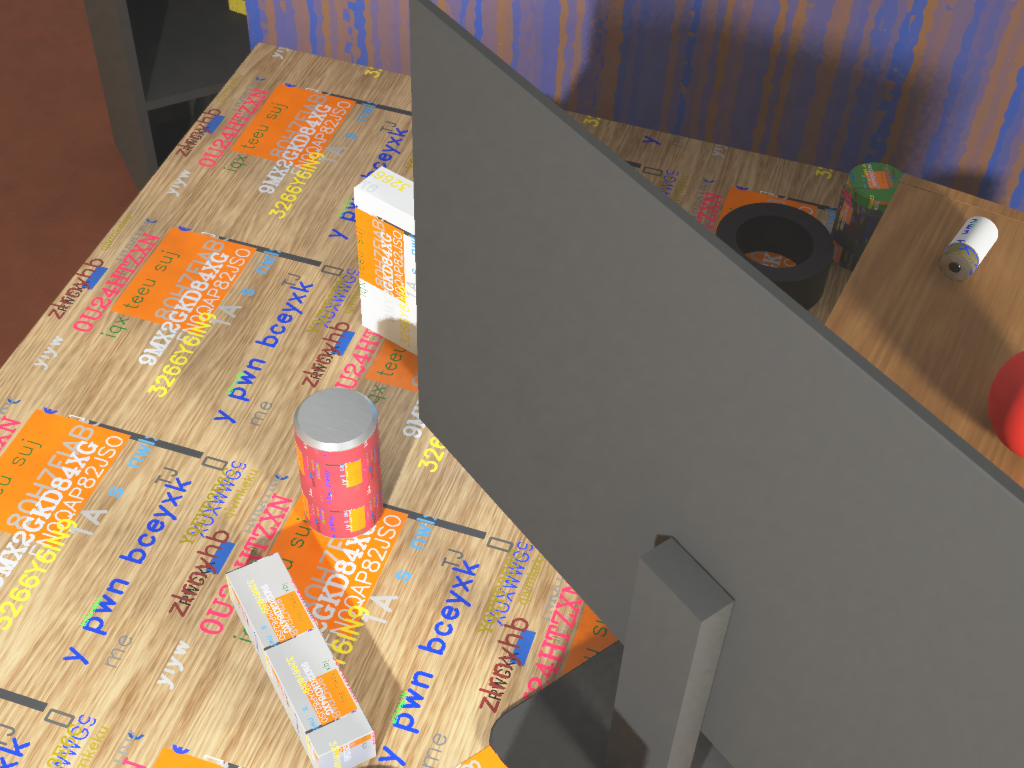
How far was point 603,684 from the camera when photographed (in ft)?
3.544

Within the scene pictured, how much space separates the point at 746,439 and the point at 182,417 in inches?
26.44

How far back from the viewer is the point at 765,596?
78.4cm

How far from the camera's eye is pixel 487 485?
1045mm

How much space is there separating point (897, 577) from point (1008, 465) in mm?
292

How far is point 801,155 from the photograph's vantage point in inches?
60.15

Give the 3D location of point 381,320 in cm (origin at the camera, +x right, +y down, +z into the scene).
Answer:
(-12.2, -5.9, 132.0)

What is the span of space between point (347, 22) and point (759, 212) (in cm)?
52.7

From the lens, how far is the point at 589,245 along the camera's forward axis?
77.8 centimetres

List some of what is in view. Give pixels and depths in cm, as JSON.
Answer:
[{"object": "box", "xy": [301, 665], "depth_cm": 105.1}]

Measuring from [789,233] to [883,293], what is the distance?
0.382m

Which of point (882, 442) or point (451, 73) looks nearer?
point (882, 442)

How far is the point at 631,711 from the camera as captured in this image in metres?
0.937

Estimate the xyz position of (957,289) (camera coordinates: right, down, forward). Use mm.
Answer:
(328, -70, 1041)

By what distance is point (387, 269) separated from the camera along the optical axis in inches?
49.79

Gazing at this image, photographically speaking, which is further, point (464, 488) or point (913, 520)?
point (464, 488)

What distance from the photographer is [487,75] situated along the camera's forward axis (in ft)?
2.592

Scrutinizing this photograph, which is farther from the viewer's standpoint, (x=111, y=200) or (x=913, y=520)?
(x=111, y=200)
